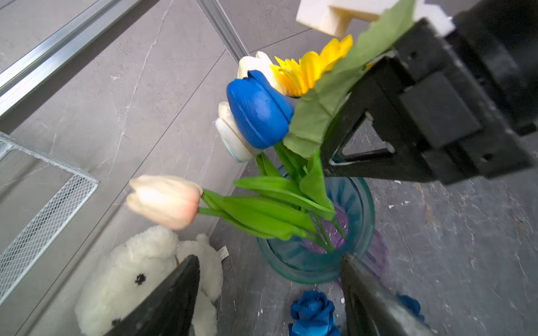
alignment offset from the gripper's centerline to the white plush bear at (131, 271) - Left: 0.20 meters and down: 0.17 meters.
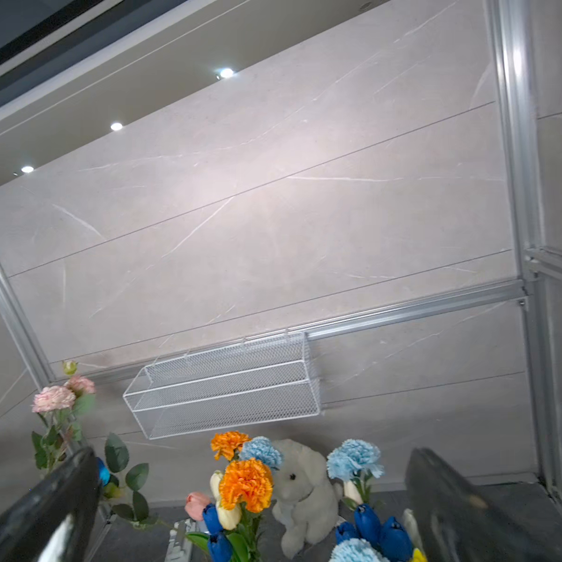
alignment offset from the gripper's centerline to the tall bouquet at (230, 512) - Left: 0.04 meters and down: 0.39 meters.
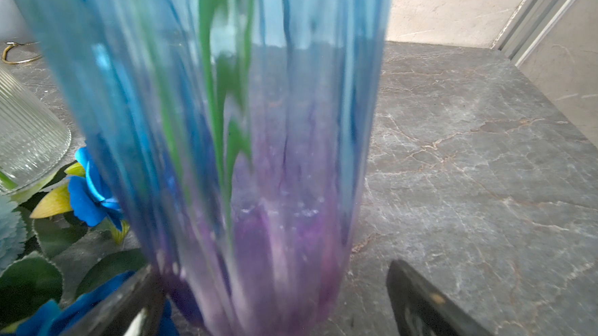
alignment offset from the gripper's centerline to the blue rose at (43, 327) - Left: 0.10 meters and down: 0.02 meters.
